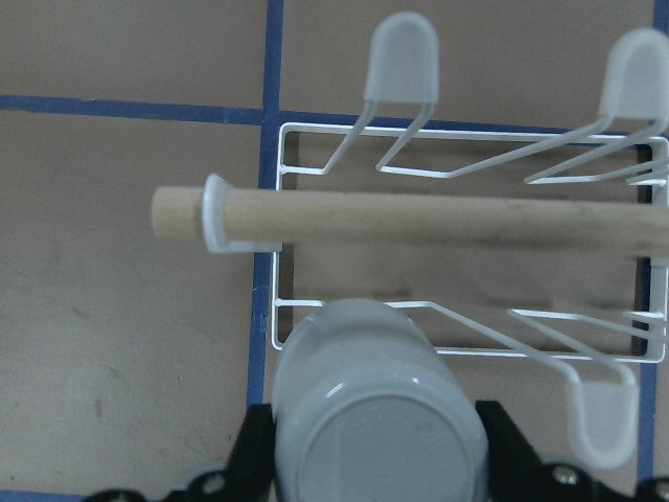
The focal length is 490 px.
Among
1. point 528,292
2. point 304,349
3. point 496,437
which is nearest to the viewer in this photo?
point 496,437

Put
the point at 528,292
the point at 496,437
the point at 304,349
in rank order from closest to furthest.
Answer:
the point at 496,437, the point at 304,349, the point at 528,292

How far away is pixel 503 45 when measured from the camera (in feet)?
0.961

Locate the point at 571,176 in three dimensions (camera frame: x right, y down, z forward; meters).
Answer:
(0.142, -0.045, 0.294)

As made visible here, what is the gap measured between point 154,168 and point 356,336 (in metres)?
0.192

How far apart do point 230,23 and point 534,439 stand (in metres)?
0.310

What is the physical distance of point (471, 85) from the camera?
293 millimetres

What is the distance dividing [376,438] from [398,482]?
0.014m

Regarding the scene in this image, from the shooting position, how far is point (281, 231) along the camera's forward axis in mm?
119

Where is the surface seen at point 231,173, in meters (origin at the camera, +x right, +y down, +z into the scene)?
(-0.063, -0.047, 0.293)

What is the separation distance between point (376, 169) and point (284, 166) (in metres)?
0.055

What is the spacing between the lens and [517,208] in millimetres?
119

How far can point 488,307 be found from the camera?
11.46 inches

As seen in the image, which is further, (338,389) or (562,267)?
(562,267)

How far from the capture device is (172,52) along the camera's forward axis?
293 millimetres

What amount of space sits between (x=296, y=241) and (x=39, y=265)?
0.239 meters

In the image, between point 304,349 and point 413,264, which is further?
point 413,264

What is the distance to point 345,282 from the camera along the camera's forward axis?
29.1 centimetres

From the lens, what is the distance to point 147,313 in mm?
291

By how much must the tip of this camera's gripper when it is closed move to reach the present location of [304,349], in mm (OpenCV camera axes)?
(-23, -23, 10)

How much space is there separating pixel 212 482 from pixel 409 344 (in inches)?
3.06

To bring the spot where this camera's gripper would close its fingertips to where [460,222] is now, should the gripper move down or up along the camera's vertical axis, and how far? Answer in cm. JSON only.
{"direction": "up", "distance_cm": 6.5}

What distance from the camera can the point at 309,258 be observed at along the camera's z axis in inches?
11.48

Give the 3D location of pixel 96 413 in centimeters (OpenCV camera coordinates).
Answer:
(-14.4, 9.7, 29.1)

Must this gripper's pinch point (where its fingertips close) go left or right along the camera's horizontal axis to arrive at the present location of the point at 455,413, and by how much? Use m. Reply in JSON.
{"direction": "right", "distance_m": 0.021}

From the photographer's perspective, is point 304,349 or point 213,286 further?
point 213,286

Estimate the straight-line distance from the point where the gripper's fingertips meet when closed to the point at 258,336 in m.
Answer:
0.144
